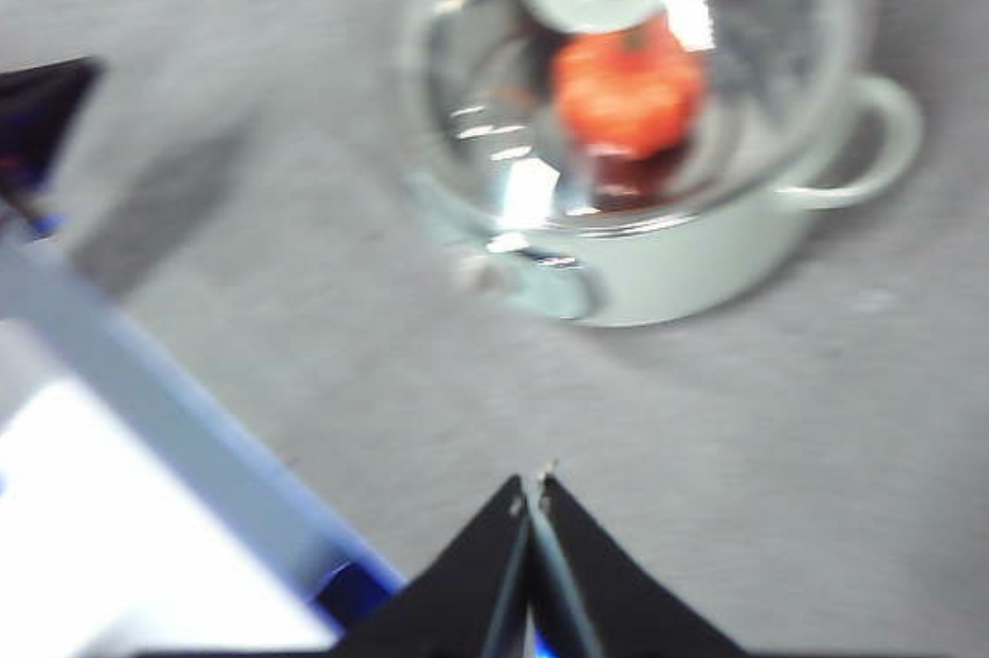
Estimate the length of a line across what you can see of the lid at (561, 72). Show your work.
True span ≈ 22.3 cm
Edge pixels: (404, 72), (849, 72)
Apparent span = 849 − 404 = 445 px
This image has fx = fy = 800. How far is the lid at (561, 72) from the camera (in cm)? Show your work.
Depth = focal length × true span / apparent span = 800 × 22.3 / 445 = 40.1 cm
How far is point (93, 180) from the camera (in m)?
0.599
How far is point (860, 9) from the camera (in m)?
0.376
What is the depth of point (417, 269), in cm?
52.7
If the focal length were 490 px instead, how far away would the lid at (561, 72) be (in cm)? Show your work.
Depth = focal length × true span / apparent span = 490 × 22.3 / 445 = 24.6 cm
